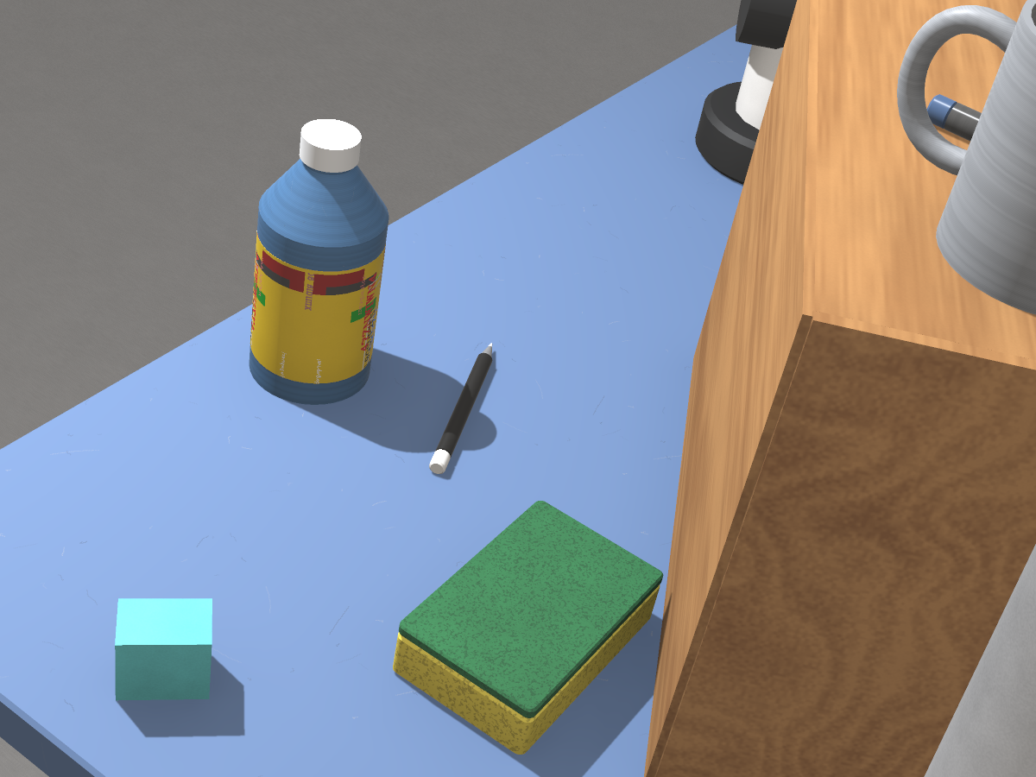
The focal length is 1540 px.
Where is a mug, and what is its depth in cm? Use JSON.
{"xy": [994, 160], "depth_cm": 52.3}
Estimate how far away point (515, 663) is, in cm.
67.2
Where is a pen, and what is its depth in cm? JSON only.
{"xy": [461, 412], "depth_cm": 83.5}
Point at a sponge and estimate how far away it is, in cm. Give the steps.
Position in the image: (527, 625)
Endpoints: (466, 563), (591, 680)
Size in the image = √((591 - 466)² + (680 - 563)²) = 171 px
Actual size ≈ 7.9 cm
Depth = focal length · actual size / size in the image = 1540 · 7.9 / 171 = 71.1 cm
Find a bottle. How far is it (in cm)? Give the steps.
Position in the image: (318, 272)
Endpoints: (310, 404), (330, 119)
Size in the image = √((330 - 310)² + (404 - 119)²) = 286 px
Actual size ≈ 15.6 cm
Depth = focal length · actual size / size in the image = 1540 · 15.6 / 286 = 84.0 cm
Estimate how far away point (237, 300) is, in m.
2.30
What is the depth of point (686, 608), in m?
0.66
